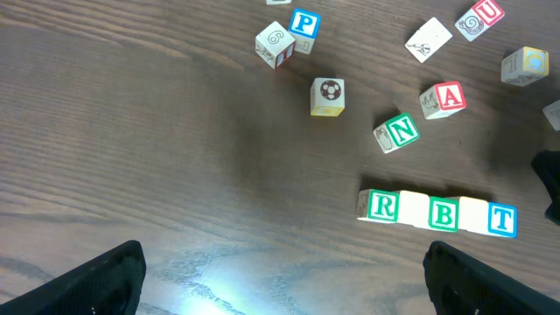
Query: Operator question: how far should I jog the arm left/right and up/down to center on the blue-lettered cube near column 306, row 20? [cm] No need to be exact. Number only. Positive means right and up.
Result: (+3, +7)
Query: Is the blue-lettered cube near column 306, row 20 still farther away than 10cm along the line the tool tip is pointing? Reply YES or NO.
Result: YES
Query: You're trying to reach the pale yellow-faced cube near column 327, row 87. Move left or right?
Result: right
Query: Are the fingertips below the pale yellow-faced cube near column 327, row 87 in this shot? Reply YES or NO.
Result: YES
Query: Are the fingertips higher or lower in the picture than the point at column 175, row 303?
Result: higher
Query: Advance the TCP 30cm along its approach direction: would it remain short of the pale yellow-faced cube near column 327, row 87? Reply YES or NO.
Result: NO
